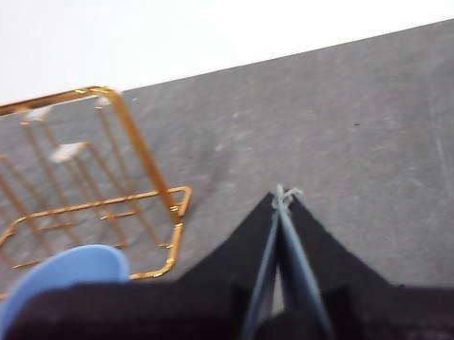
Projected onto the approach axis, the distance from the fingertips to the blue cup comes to 0.13m.
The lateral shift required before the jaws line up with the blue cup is 0.13m left.
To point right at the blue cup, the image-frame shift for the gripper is down.
